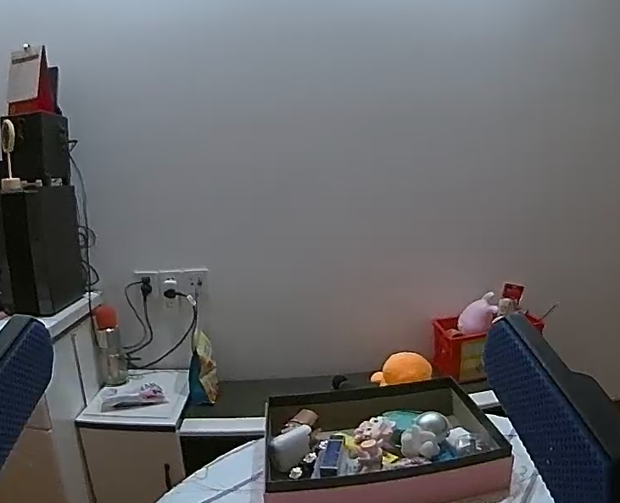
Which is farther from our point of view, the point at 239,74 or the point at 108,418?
the point at 239,74

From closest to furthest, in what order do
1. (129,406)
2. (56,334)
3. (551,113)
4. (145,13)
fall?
(56,334) < (129,406) < (145,13) < (551,113)

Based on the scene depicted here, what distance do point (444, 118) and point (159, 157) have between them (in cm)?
94.6

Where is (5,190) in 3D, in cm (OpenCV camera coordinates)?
(-84.5, -14.5, 127.4)

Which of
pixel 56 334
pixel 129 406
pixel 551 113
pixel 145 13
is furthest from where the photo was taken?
pixel 551 113

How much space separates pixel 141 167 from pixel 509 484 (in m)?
1.442

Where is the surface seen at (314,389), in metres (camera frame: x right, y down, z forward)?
(0.018, 0.437, 1.604)

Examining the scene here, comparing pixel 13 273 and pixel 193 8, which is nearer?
pixel 13 273

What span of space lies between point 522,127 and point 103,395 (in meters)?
1.623

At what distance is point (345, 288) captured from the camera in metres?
1.713

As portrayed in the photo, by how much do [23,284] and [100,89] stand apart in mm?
704

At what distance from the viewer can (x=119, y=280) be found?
1.668 meters

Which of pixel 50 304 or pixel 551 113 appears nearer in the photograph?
pixel 50 304

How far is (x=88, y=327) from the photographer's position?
1520 millimetres

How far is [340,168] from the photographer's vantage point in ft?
5.445

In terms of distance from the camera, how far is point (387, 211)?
66.45 inches

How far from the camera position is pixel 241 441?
1.366 meters

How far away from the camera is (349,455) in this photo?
0.557 meters

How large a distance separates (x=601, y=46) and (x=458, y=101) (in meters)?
0.678

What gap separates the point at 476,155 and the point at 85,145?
4.318 ft

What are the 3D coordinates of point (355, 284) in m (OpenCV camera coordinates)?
(0.150, 0.108, 1.713)

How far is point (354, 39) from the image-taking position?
1.608m

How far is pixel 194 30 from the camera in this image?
1.571m
